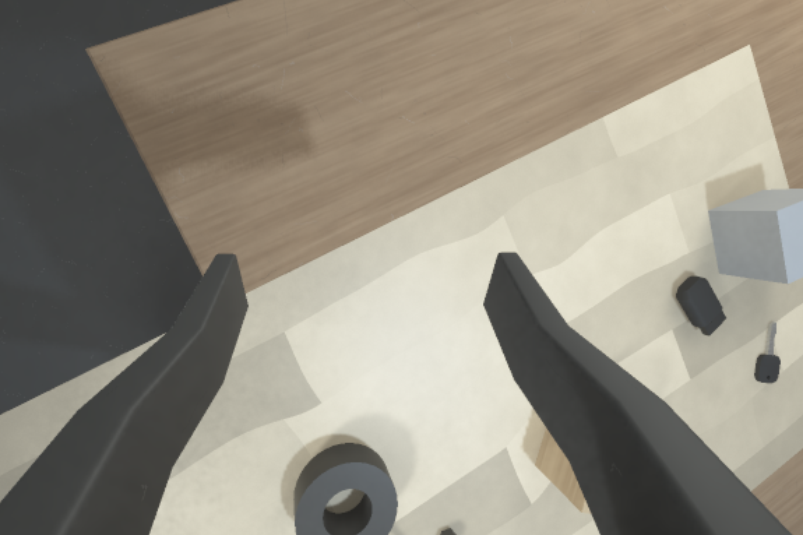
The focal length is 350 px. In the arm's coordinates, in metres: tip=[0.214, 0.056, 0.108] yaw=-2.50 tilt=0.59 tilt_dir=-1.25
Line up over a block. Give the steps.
Block: at (763, 235)
Spot straight below the gripper: (323, 244)
Offset right in the picture ≈ 0.337 m
Offset up in the picture ≈ 0.002 m
Picture right, in the arm's axes = (cos(yaw), sin(yaw)) = (cos(-2.50), sin(-2.50)) = (-0.801, -0.598)
Picture up, in the arm's axes = (-sin(yaw), cos(yaw)) = (0.598, -0.801)
Move = offset right × picture right + offset up × picture up = 0.337 × (-0.801, -0.598) + 0.002 × (0.598, -0.801) = (-0.269, -0.203) m
Target = tip + move = (0.214, 0.056) + (-0.269, -0.203) = (-0.055, -0.147) m
Distance to move = √((-0.269)² + (-0.203)²) = 0.337 m
Lined up to begin with (within 0.02 m)? 0.337 ≥ 0.02, so no
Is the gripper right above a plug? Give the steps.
Plug: at (700, 305)
Spot straight below the gripper: (323, 244)
Offset right in the picture ≈ 0.308 m
Offset up in the picture ≈ -0.057 m
Picture right, in the arm's axes = (cos(yaw), sin(yaw)) = (cos(-2.50), sin(-2.50)) = (-0.801, -0.598)
Picture up, in the arm's axes = (-sin(yaw), cos(yaw)) = (0.598, -0.801)
Move = offset right × picture right + offset up × picture up = 0.308 × (-0.801, -0.598) + (-0.057) × (0.598, -0.801) = (-0.281, -0.139) m
Target = tip + move = (0.214, 0.056) + (-0.281, -0.139) = (-0.067, -0.083) m
Distance to move = √((-0.281)² + (-0.139)²) = 0.313 m
Lined up (within 0.02 m)? 0.313 ≥ 0.02, so no
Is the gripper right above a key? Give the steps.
Key: at (768, 359)
Spot straight below the gripper: (323, 244)
Offset right in the picture ≈ 0.408 m
Offset up in the picture ≈ -0.116 m
Picture right, in the arm's axes = (cos(yaw), sin(yaw)) = (cos(-2.50), sin(-2.50)) = (-0.801, -0.598)
Picture up, in the arm's axes = (-sin(yaw), cos(yaw)) = (0.598, -0.801)
Move = offset right × picture right + offset up × picture up = 0.408 × (-0.801, -0.598) + (-0.116) × (0.598, -0.801) = (-0.396, -0.151) m
Target = tip + move = (0.214, 0.056) + (-0.396, -0.151) = (-0.182, -0.095) m
Distance to move = √((-0.396)² + (-0.151)²) = 0.424 m
Lined up (within 0.02 m)? 0.424 ≥ 0.02, so no
